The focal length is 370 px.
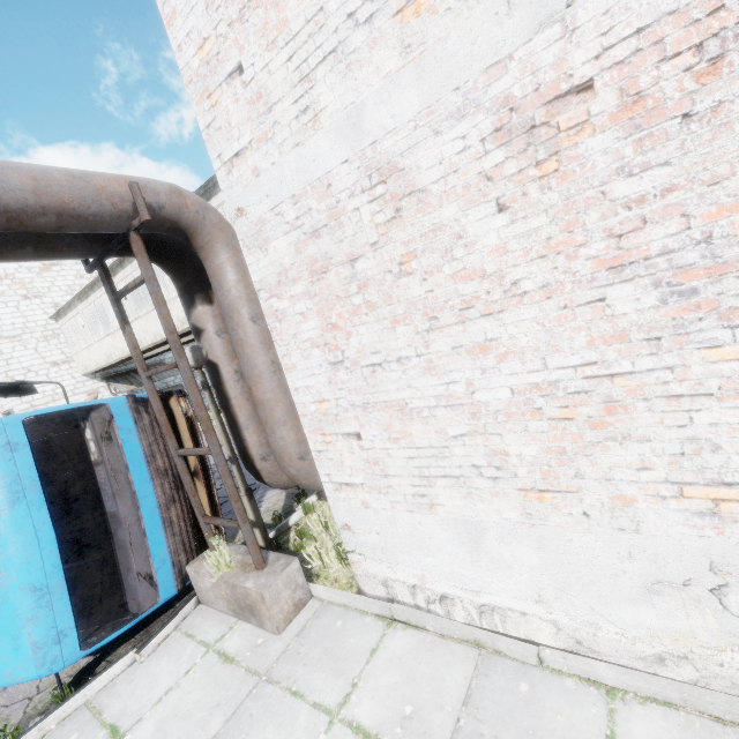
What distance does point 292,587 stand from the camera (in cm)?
446

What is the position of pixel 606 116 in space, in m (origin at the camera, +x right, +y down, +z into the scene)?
(1.30, -1.39, 2.03)

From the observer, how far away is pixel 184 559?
17.6 ft

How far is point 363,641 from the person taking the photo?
3.83 m

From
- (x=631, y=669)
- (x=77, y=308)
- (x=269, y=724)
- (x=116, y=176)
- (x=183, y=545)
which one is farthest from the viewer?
(x=77, y=308)

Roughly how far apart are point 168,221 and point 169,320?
1155 mm

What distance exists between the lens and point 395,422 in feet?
11.3

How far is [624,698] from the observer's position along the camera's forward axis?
106 inches

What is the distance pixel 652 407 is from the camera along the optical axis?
2.30m

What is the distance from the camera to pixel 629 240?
6.98 feet

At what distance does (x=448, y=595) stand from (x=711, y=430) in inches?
107

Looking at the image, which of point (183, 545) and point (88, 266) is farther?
point (183, 545)

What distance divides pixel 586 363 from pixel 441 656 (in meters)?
2.97

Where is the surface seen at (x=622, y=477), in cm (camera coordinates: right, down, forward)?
(172, 73, 251)

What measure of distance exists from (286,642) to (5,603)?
9.71ft

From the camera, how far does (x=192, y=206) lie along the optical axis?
14.3 feet

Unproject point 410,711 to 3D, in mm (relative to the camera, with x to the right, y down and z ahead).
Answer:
(337, 2812, 3035)

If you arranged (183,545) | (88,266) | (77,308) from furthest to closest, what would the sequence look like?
(77,308)
(183,545)
(88,266)

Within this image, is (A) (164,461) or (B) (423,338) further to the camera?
(A) (164,461)

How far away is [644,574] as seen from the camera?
2613 millimetres

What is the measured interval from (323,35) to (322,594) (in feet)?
18.3

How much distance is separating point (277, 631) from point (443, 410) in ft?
10.9

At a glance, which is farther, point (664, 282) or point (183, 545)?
point (183, 545)
